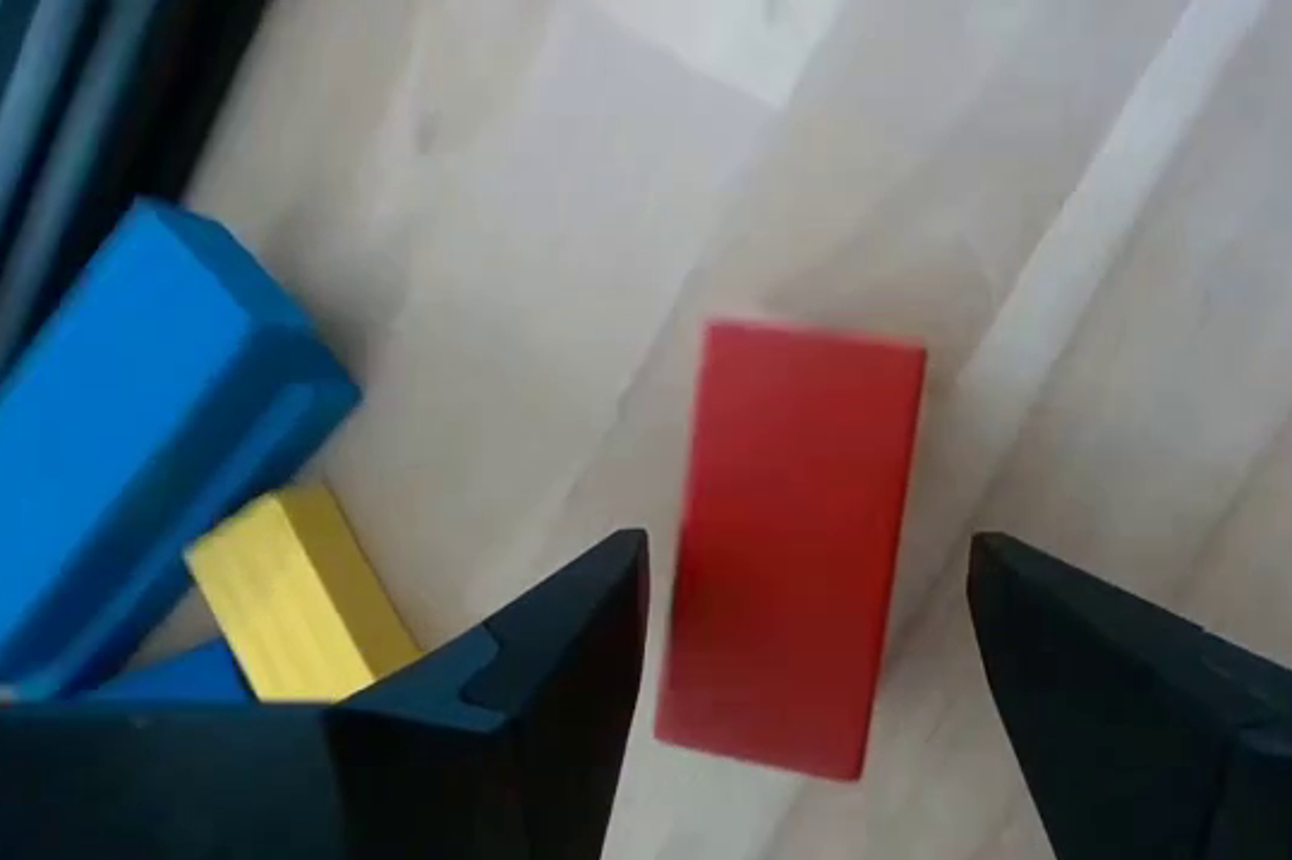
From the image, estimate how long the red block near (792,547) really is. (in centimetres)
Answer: approximately 6.0 cm
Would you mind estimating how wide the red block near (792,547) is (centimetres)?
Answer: approximately 2.9 cm
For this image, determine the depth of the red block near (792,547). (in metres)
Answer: approximately 0.104 m
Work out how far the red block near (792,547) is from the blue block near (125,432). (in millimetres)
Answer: approximately 108 mm
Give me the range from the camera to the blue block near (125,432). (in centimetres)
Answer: approximately 12.4 cm
